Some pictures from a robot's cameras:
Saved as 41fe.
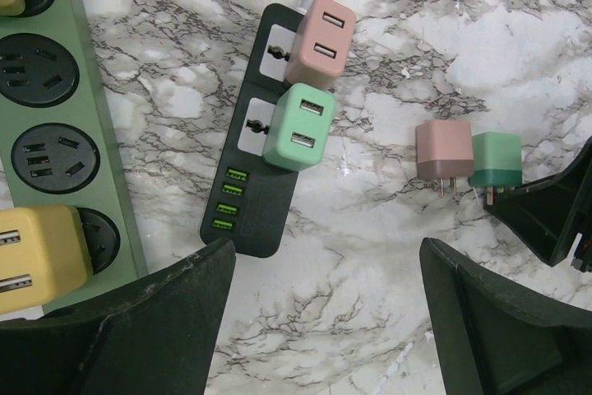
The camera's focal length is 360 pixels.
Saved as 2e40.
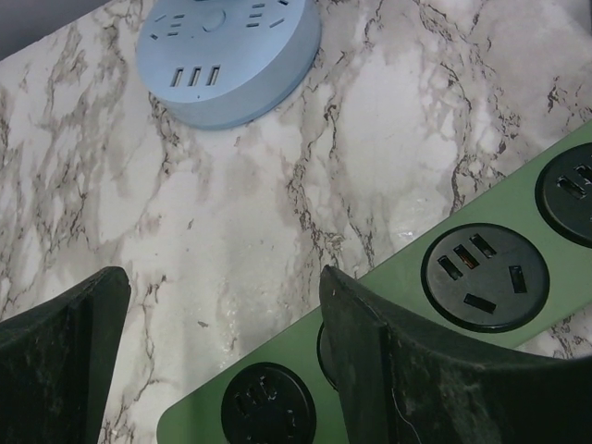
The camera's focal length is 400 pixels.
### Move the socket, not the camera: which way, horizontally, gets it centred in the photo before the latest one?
Right.

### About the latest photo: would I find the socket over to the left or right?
Right.

